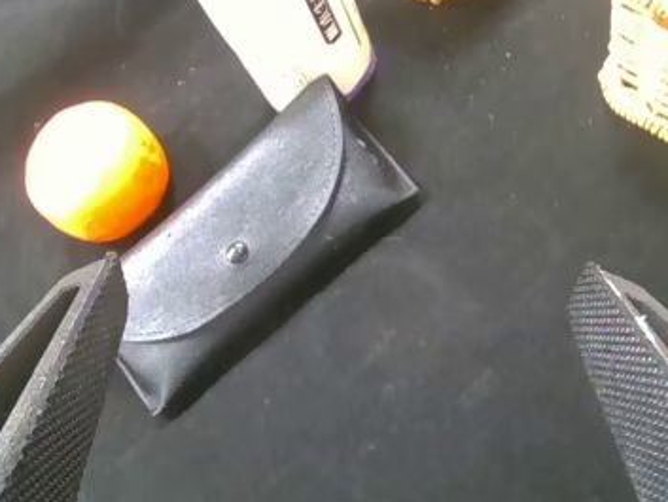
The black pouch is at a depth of 27.4 centimeters.
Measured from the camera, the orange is 31.4 centimeters away.
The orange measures 7.4 centimeters across.
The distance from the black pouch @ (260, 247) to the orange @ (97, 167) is 10.5 centimeters.
